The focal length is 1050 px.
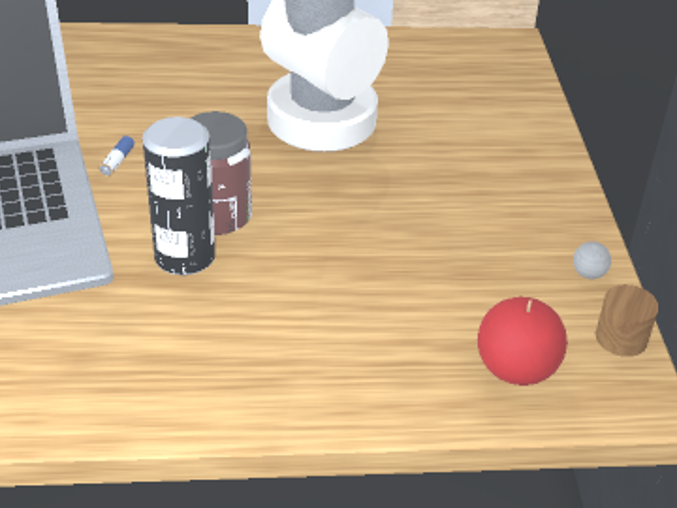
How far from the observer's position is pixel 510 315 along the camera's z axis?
803mm

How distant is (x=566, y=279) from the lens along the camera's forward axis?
0.930m

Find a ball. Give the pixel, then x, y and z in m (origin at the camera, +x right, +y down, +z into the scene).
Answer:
[591, 260], at (0.221, 0.006, 0.909)

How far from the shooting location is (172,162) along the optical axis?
0.834m

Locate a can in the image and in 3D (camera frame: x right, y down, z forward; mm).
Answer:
(179,194), at (-128, -48, 855)

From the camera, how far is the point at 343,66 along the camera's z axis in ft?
3.299

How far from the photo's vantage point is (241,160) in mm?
914

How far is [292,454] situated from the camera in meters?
0.778

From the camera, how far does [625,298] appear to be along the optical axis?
85.4 cm

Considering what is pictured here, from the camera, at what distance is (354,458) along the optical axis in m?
0.785

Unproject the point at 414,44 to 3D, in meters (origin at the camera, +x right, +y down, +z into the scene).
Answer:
(0.090, -0.248, 1.236)

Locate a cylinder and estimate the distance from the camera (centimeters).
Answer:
[627, 320], 83.5 centimeters
